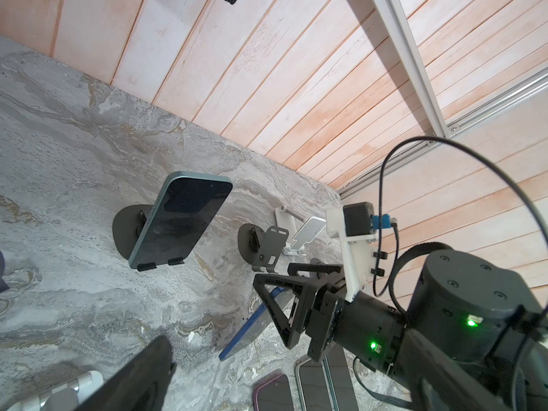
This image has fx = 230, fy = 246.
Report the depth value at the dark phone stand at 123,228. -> Depth: 12.6 inches.
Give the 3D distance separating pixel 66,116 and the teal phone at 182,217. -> They're about 9.0 inches apart.
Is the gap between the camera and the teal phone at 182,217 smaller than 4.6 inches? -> no
